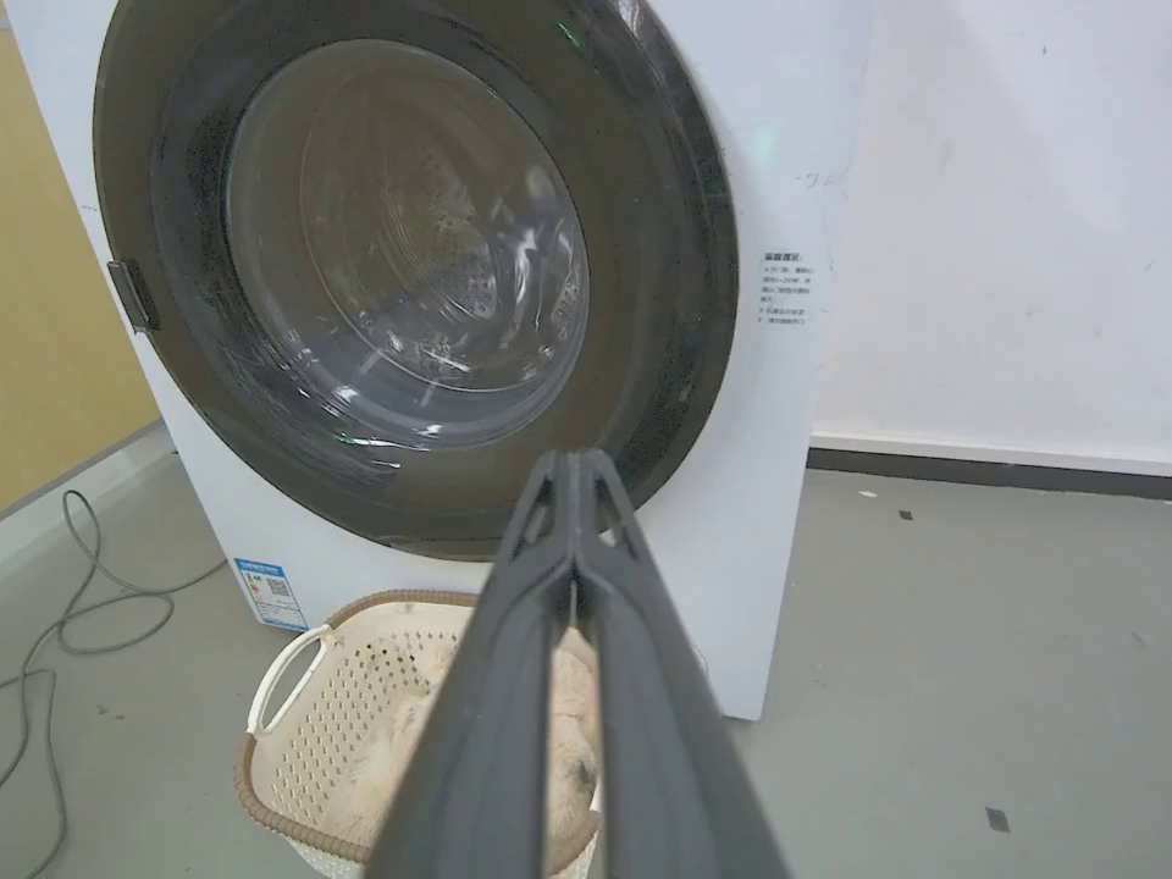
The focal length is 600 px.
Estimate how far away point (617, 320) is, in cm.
39.9
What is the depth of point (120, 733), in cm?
67.0
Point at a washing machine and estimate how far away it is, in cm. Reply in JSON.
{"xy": [459, 211], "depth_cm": 45.8}
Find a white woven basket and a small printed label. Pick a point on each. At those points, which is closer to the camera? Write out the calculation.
White woven basket: pixel (388, 626), depth ≈ 62.2 cm
Small printed label: pixel (785, 270), depth ≈ 37.1 cm
Compare the depths: 37.1 < 62.2
Closer to the camera: small printed label
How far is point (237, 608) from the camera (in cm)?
83.3
